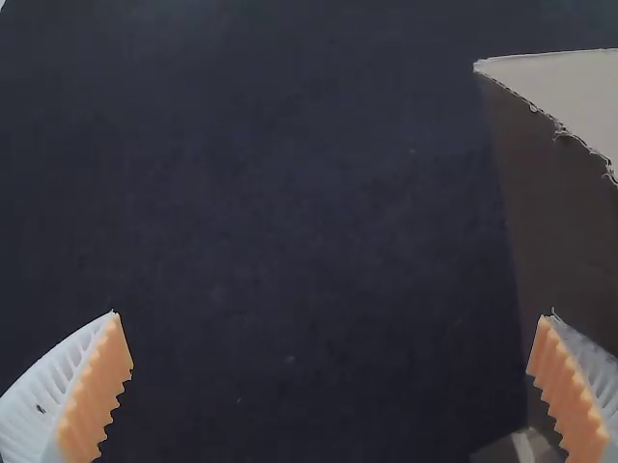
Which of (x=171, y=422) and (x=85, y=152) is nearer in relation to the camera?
(x=171, y=422)

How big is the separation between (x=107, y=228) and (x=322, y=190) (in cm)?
14.6

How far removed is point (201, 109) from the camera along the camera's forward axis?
376 millimetres

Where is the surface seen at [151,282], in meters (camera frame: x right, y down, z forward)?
(-0.111, 0.025, 0.307)

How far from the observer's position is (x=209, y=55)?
0.408 metres

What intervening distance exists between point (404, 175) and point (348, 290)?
87mm

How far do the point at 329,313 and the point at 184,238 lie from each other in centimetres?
10.3

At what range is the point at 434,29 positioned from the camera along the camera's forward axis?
41.1 cm

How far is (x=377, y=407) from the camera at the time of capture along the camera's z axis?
0.265 meters

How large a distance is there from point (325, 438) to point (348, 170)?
6.64 inches

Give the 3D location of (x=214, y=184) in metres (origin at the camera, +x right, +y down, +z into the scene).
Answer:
(-0.077, -0.037, 0.340)

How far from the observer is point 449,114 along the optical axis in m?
0.360

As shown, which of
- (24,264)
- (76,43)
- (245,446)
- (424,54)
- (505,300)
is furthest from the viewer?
(76,43)

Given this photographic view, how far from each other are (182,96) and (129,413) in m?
0.240

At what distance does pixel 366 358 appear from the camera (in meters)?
0.279

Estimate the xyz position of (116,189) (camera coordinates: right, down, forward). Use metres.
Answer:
(-0.152, -0.036, 0.344)

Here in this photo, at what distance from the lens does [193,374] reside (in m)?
0.278

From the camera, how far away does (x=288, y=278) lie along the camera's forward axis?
0.304 m

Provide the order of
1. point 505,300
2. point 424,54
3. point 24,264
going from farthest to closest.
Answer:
point 424,54
point 24,264
point 505,300

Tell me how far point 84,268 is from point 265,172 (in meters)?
0.137

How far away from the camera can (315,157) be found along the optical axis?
346 mm

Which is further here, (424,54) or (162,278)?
(424,54)

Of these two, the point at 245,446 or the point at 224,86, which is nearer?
the point at 245,446
